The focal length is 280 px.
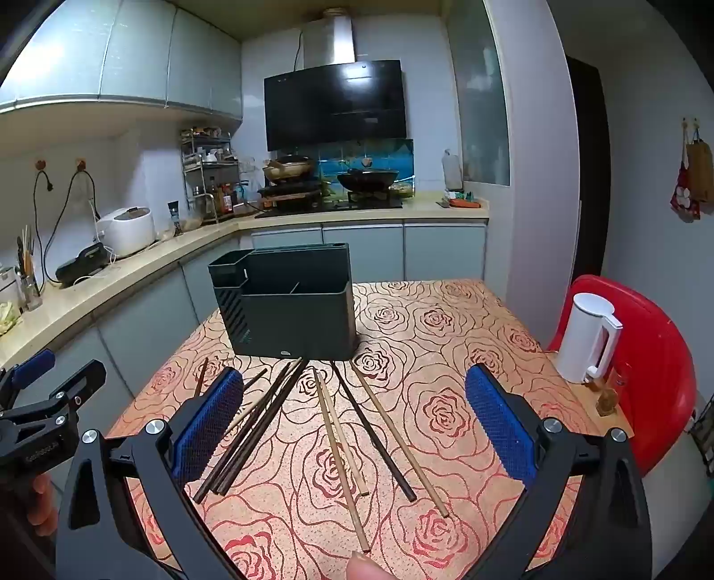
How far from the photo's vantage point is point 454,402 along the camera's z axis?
12.25 inches

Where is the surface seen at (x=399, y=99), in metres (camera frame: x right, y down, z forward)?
(0.256, -1.114, 1.287)

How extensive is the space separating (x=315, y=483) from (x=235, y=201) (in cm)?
168.3

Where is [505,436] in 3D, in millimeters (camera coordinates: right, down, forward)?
(50, 48, 72)

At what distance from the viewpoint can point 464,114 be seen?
1260mm

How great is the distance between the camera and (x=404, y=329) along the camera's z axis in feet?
1.579

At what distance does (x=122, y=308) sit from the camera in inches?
23.58

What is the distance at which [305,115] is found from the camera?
54.35 inches

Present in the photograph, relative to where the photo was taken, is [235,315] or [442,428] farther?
[235,315]

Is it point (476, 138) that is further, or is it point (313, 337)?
point (476, 138)

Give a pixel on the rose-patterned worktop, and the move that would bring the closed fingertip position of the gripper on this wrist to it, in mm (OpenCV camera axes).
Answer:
[446, 321], offset (169, 18, 358)

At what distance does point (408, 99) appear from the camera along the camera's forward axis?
54.04 inches

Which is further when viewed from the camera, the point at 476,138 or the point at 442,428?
the point at 476,138

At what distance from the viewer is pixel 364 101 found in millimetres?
1315

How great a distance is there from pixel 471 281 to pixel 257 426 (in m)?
0.582

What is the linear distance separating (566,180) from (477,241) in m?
0.513

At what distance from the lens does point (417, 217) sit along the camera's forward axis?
115.2cm

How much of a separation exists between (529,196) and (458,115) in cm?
96.2
